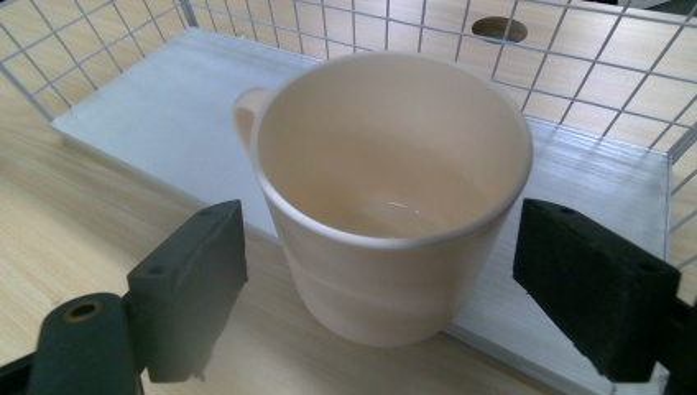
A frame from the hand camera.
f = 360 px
How far from the camera would you say the mug at (395,204) is (centimeters)? No need to be exact. Tell me briefly.
About 19 cm from the camera.
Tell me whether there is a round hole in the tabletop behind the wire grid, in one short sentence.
Yes, there is a round hole in the tabletop behind the wire grid.
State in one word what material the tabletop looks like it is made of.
Wood
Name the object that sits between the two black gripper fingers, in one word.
Mug
